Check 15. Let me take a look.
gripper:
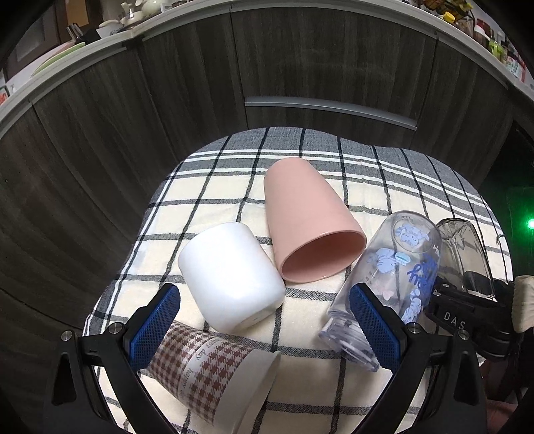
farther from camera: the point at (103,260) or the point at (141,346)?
It's the point at (103,260).
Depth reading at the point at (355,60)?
15.4 inches, roughly.
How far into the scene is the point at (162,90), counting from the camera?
It's about 23.0 inches away.
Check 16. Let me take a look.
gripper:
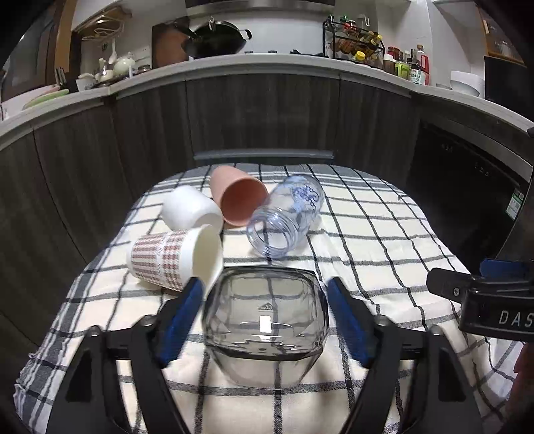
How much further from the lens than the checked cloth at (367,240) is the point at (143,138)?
Just about 18.0 inches.
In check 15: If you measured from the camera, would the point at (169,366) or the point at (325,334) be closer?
It looks like the point at (169,366) is nearer.
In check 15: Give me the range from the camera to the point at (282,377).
Around 5.3 inches.
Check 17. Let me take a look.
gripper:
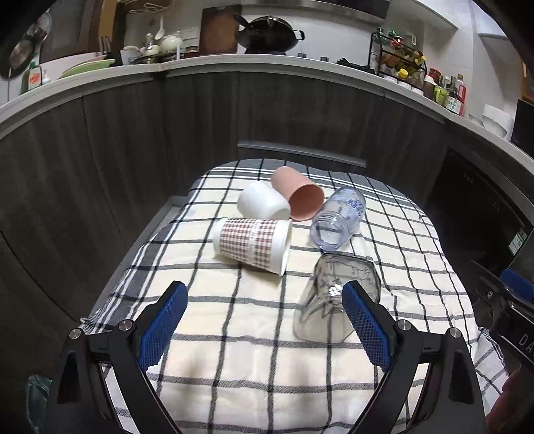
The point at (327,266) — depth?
The camera is 6.8 inches from the point at (327,266).
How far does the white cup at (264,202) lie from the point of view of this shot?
Approximately 11.8 inches.
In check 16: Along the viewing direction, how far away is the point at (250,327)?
That's 3.4 inches.
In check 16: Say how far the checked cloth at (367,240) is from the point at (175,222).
Close to 10.2 inches.
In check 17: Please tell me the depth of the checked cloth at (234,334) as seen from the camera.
The checked cloth at (234,334) sits about 7.9 inches away.
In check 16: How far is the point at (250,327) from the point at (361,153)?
35.6 inches
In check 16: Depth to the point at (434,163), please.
The depth is 23.5 inches.
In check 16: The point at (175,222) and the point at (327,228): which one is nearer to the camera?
Pretty sure it's the point at (175,222).
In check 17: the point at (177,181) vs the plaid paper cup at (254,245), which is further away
My answer is the point at (177,181).
